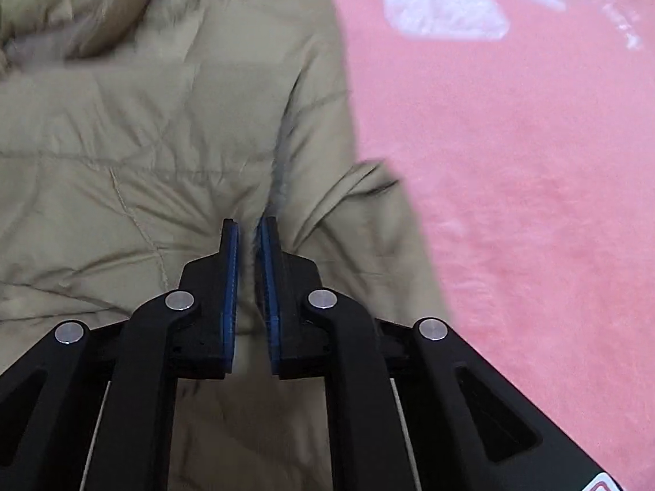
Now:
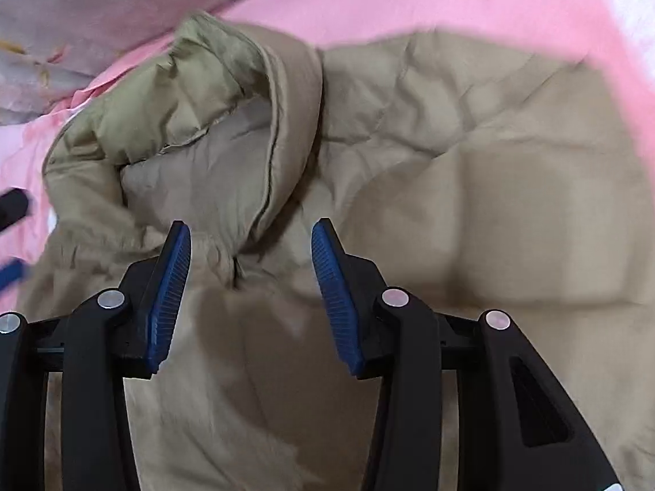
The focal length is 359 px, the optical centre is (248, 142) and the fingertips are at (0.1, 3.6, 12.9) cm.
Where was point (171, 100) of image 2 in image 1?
out of view
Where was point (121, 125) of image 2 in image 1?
[19, 4]
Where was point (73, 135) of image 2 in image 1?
out of view
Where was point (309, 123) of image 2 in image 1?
out of view
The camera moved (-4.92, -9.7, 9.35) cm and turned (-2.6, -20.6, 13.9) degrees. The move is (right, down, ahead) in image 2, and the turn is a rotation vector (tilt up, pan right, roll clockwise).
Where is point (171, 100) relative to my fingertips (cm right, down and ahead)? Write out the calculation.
Match in image 1: out of view, so can't triangulate
Depth ~ 25.9 cm
Right of the camera ~ -5.7 cm
Down from the camera ~ -3.1 cm
From the fingertips = (right, down, depth) - fingertips = (-5.7, -3.1, 25.9) - (0.1, 3.6, 12.9) = (-5.8, -6.7, 13.0) cm
Between the fingers? no
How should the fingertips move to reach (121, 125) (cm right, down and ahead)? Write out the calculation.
Match in image 1: (19, 4)
Lens distortion: too large to triangulate
Depth ~ 26.2 cm
Right of the camera ~ -9.8 cm
Down from the camera ~ -1.3 cm
From the fingertips = (right, down, depth) - fingertips = (-9.8, -1.3, 26.2) - (0.1, 3.6, 12.9) = (-9.9, -4.9, 13.3) cm
Between the fingers? no
